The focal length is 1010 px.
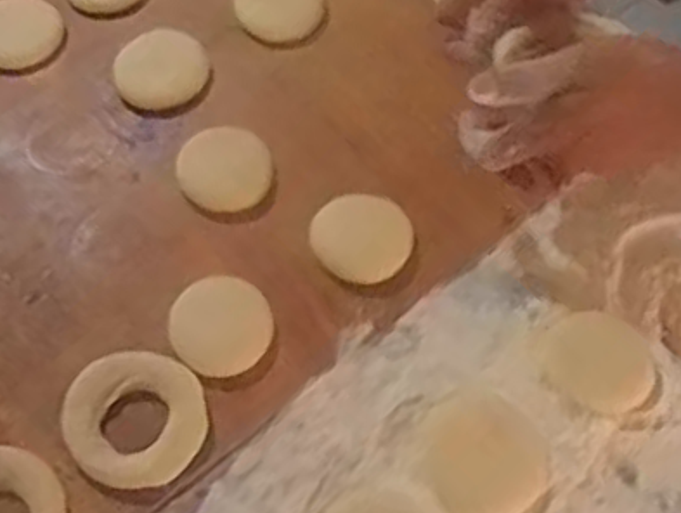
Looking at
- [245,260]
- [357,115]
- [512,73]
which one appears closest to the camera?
[512,73]

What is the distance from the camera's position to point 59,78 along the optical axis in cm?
74.4

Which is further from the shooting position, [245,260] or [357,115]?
[357,115]

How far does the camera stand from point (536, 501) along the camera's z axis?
23.11 inches

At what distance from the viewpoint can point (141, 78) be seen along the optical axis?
2.412ft

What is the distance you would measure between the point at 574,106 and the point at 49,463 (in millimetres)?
369

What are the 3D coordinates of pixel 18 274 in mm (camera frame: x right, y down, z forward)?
(-212, 12, 656)

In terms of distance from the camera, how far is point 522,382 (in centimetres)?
62.1

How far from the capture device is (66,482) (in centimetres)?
58.4

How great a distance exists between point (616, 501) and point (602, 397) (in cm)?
5.9

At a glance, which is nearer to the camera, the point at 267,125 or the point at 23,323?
the point at 23,323

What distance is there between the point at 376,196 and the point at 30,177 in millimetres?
241

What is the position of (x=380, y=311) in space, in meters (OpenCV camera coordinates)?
(0.025, 0.034, 0.649)

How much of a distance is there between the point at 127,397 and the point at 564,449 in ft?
0.843

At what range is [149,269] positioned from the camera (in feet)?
2.138

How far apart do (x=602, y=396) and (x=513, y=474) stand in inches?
3.11

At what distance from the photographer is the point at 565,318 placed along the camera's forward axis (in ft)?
2.116

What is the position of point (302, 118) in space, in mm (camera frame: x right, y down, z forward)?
(-28, -100, 725)

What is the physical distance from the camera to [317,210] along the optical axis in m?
0.681

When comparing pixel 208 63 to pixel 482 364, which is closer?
pixel 482 364

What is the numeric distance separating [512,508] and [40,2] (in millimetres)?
507

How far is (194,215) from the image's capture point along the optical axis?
674 mm

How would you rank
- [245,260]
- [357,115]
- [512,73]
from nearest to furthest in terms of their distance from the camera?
[512,73] < [245,260] < [357,115]
